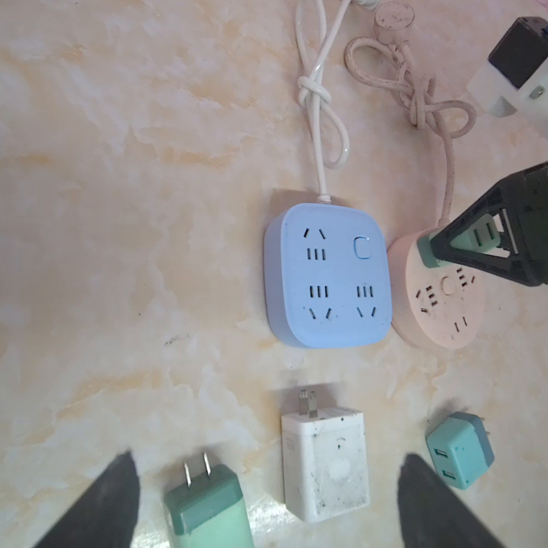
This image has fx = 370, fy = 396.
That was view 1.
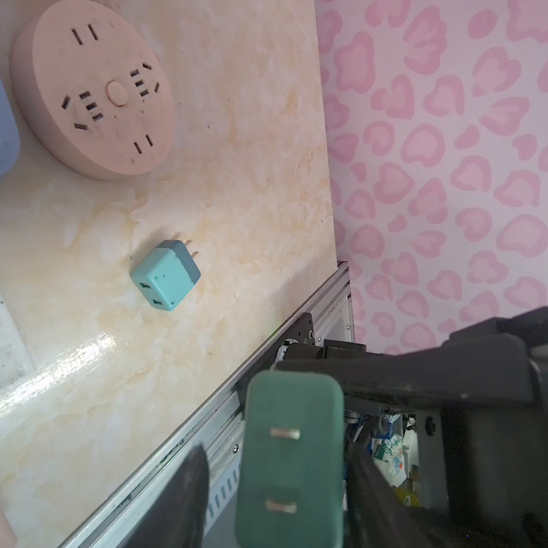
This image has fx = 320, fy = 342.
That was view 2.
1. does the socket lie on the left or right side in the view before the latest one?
right
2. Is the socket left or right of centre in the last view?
left
